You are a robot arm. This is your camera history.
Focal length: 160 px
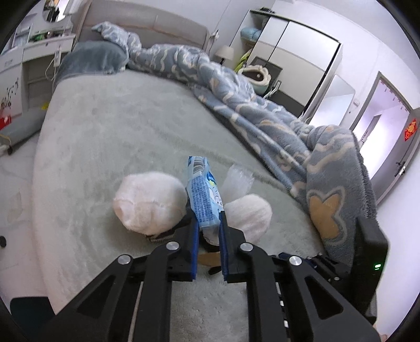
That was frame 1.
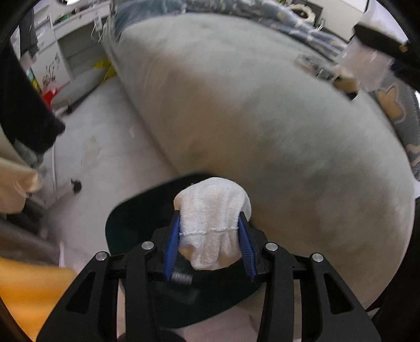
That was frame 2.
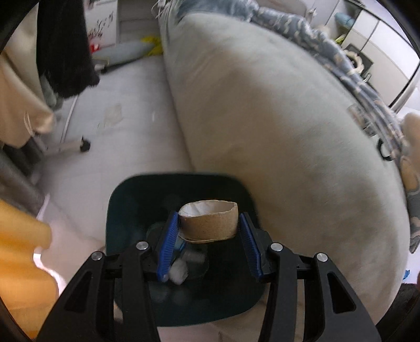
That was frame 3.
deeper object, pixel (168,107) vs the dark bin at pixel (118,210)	pixel (168,107)
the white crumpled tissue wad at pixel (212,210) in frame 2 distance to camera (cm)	11.6
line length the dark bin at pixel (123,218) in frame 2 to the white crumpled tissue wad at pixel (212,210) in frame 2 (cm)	18.1
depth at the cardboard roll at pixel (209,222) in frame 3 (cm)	9.8
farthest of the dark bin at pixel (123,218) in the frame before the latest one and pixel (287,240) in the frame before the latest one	dark bin at pixel (123,218) in the frame before the latest one
